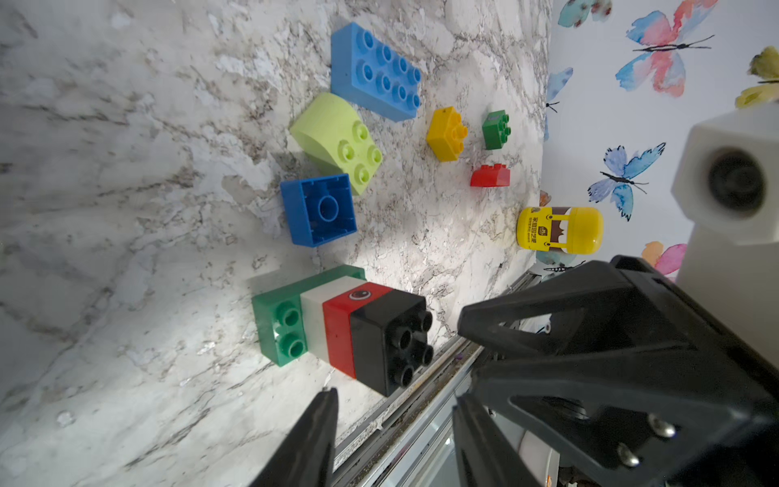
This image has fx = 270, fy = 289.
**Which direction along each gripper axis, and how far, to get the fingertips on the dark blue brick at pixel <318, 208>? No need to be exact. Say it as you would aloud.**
four centimetres to the left, four centimetres up, eight centimetres forward

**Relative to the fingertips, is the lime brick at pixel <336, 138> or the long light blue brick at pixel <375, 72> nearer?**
the lime brick

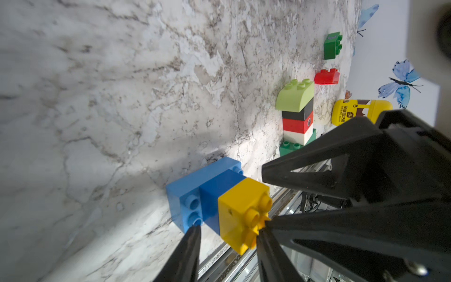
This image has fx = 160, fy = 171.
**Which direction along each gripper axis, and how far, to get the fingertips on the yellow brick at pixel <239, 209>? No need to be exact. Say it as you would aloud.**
one centimetre to the right, two centimetres up, zero centimetres back

